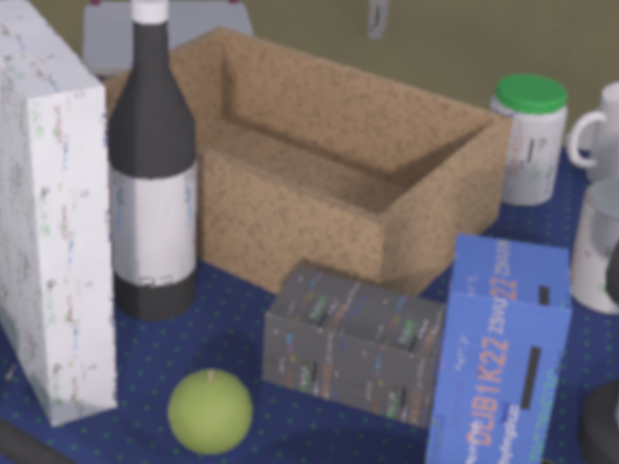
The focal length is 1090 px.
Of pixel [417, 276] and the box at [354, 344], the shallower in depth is the box at [354, 344].
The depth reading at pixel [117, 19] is 284.3 centimeters.
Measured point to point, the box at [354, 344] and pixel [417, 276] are 17.3 centimeters apart.
